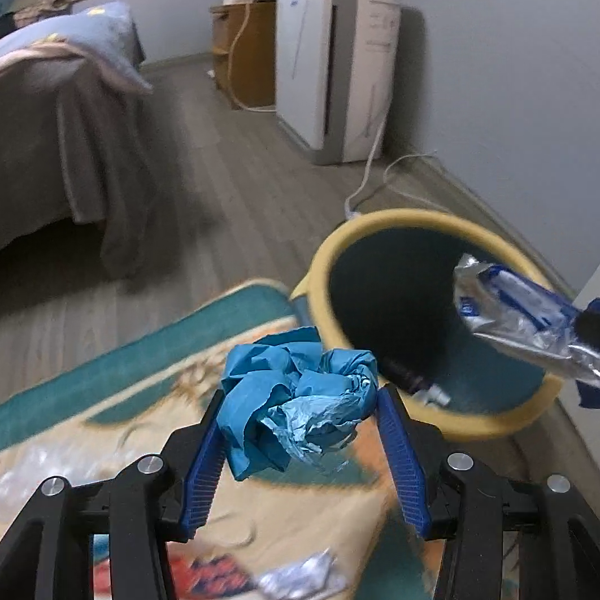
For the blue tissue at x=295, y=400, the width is 5 cm.
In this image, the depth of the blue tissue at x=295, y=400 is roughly 9 cm.
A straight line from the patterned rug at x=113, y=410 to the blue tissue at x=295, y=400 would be 21 cm long.
